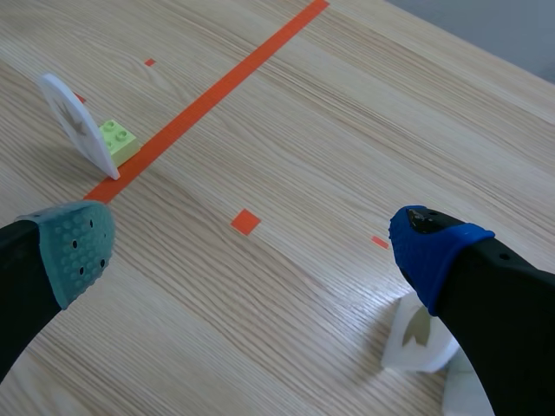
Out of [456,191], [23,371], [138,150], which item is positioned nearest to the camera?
[23,371]

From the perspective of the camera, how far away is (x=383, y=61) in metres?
0.425

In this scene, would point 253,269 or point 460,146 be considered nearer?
point 253,269

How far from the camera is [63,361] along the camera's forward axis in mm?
242

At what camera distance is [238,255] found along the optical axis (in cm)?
29.4

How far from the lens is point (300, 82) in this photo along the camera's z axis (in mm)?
391

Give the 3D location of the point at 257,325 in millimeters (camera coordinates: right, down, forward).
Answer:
(-20, 96, 272)

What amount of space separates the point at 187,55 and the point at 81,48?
0.381 ft

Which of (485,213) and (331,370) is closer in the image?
(331,370)

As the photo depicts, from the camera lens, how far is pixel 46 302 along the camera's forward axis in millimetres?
85

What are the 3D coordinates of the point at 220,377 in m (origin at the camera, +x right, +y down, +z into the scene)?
(-0.046, 0.128, 0.252)

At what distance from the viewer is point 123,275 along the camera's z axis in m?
0.273

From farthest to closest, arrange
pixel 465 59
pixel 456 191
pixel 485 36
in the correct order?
pixel 485 36, pixel 465 59, pixel 456 191

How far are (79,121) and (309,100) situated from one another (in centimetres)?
23.0

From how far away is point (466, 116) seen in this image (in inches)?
15.81

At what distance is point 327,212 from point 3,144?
0.308 m

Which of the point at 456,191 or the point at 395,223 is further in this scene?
the point at 456,191

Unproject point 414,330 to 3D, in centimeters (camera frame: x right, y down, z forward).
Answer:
(9.1, 8.7, 23.5)

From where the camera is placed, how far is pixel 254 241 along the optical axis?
0.302 m

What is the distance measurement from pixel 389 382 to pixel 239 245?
0.540 ft

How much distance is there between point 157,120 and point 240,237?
151 mm

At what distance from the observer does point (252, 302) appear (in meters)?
0.279

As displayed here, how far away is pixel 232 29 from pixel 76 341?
372 millimetres
